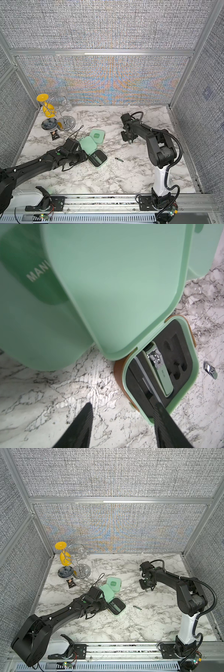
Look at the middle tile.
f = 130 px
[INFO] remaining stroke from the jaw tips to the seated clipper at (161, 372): 5.3 centimeters
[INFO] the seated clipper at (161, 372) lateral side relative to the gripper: right
